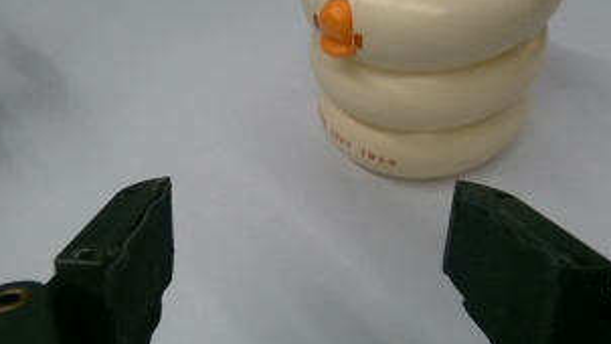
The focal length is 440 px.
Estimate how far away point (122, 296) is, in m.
0.070
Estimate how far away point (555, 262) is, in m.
0.067
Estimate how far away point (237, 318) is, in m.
0.193
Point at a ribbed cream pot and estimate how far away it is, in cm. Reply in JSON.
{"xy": [429, 37], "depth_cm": 15.4}
